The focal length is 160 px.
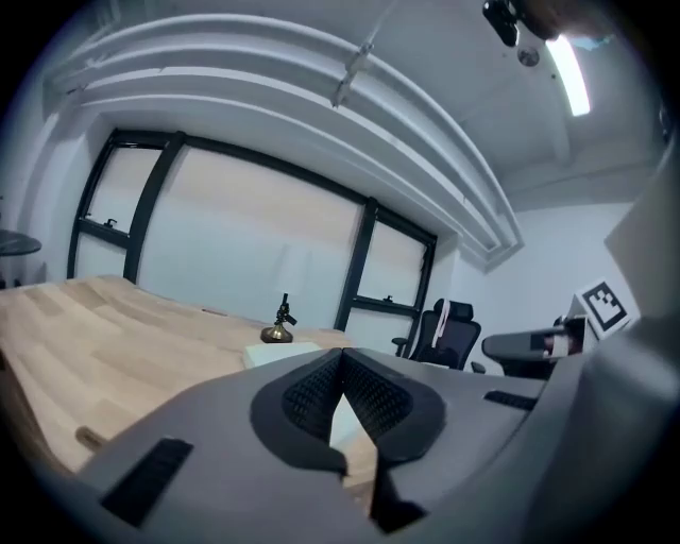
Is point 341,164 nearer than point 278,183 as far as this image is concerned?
Yes

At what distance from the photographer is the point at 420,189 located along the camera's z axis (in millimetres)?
1190

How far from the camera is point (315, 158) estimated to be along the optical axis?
3.020 ft

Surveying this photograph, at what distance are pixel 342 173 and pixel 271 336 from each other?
1084 mm

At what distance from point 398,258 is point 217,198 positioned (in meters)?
1.550

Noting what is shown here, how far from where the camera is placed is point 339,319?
3.910 feet

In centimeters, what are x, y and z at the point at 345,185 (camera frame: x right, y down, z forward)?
(4.1, -68.3, 116.4)

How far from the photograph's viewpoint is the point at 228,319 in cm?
60.0

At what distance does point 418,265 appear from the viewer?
157.6cm

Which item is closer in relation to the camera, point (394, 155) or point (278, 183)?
point (394, 155)

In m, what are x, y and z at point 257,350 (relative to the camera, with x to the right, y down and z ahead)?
(-0.218, 0.204, 0.371)

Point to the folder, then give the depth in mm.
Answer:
(278, 354), 386 mm

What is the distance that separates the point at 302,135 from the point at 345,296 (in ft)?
3.695

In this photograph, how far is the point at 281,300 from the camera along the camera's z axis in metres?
1.075

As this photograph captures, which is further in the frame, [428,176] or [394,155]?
[428,176]

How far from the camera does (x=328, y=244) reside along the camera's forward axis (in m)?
1.199

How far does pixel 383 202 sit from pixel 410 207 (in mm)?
233

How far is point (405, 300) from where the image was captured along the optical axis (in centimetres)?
152.9
